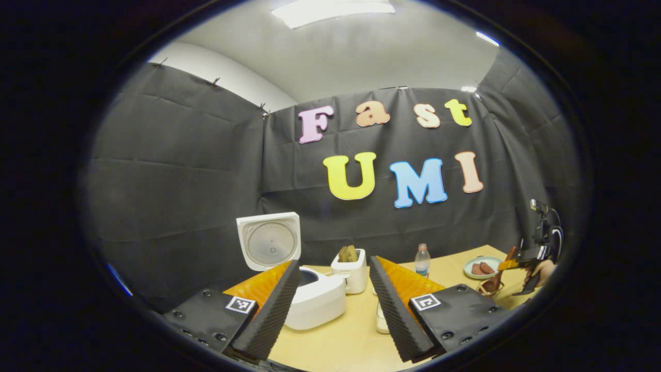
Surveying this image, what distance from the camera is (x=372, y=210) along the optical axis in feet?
3.318

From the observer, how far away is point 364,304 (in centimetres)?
52.4

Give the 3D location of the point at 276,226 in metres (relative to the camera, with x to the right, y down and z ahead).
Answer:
(-0.223, 0.168, 0.601)

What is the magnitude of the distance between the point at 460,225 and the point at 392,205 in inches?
21.03

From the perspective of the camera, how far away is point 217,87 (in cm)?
82.6

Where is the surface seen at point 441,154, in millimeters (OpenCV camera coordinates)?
(746, -270, 934)

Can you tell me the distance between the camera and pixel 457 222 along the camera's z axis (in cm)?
84.7

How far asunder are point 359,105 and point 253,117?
97.0 cm

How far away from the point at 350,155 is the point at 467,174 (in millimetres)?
866

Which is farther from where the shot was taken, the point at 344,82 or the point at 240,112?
the point at 344,82

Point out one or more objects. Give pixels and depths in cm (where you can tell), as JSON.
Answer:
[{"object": "white rice cooker", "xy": [316, 299], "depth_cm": 37.5}, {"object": "wire chopstick holder", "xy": [489, 287]}]

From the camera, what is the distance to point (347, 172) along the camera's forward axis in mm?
1081

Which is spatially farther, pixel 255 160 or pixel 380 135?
pixel 255 160

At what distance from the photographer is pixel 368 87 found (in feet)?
8.228

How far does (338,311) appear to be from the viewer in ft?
1.421

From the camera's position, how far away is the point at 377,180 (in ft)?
3.375

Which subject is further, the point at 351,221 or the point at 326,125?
the point at 326,125

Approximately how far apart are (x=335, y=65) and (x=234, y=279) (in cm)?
336.7
